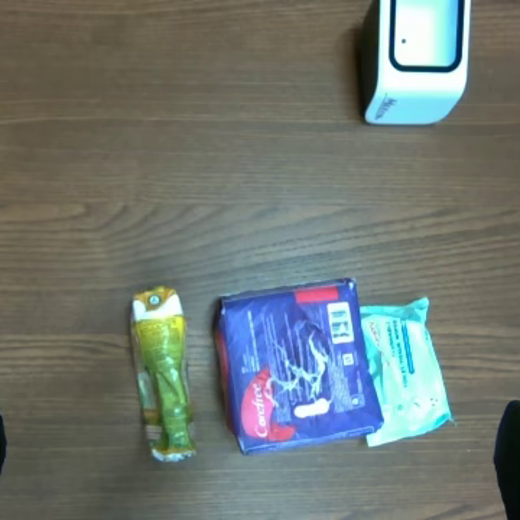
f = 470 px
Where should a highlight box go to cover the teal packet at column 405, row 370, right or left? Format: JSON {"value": "right"}
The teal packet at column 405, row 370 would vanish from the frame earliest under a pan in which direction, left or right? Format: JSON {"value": "left"}
